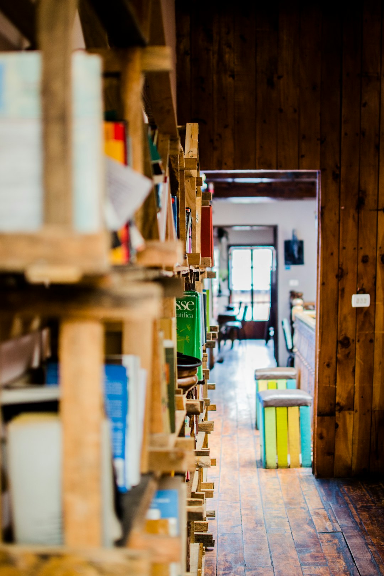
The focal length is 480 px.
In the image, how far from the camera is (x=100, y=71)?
61 cm

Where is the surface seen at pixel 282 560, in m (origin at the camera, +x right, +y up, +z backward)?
(0.48, -1.44, -2.53)

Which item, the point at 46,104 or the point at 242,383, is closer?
the point at 46,104

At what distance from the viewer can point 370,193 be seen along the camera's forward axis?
331cm

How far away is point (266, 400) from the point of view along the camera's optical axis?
3.73 m

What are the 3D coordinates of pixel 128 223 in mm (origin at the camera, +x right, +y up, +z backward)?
(-103, 105, -782)

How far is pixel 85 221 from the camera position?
2.01 feet

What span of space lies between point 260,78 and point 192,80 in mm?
470

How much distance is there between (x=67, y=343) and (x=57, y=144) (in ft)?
0.86

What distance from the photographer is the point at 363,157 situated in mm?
3289

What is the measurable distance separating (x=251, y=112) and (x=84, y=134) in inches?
116

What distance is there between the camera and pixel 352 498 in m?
3.19

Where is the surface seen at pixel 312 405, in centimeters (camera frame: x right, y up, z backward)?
(100, -98, -398)

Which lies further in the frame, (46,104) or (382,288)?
(382,288)

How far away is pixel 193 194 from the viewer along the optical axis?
2.10 m

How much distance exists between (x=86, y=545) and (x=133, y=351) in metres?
0.34

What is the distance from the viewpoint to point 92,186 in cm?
61

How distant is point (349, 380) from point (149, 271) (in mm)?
2841

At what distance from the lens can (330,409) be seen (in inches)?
136

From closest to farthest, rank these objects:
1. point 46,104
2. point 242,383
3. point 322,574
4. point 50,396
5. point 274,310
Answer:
point 46,104 → point 50,396 → point 322,574 → point 242,383 → point 274,310

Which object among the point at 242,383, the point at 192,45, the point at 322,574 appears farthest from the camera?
the point at 242,383

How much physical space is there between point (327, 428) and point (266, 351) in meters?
5.98

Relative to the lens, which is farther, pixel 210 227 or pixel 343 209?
pixel 343 209
